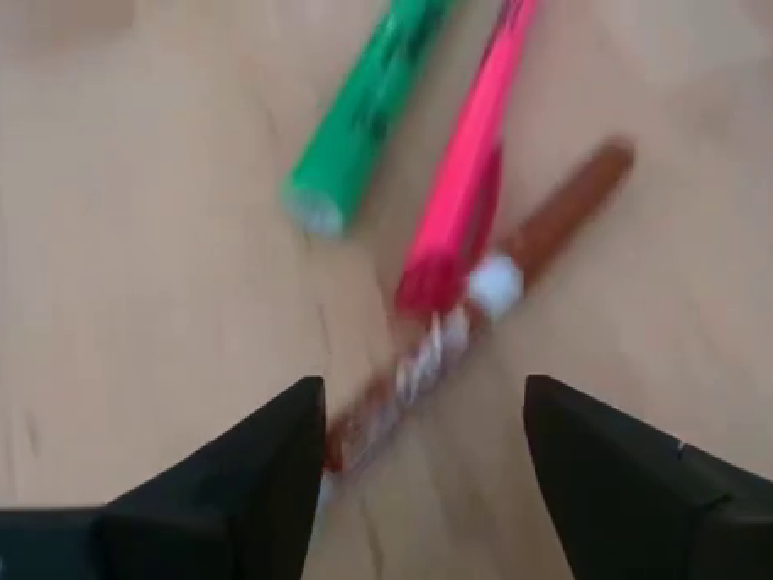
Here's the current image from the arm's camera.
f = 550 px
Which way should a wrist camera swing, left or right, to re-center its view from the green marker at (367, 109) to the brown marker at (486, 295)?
right
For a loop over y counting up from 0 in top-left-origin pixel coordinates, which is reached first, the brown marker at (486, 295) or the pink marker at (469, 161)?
the pink marker
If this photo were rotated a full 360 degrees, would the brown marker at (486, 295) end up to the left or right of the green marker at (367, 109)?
right
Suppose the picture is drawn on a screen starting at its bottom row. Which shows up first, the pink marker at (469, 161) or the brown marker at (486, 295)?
the brown marker
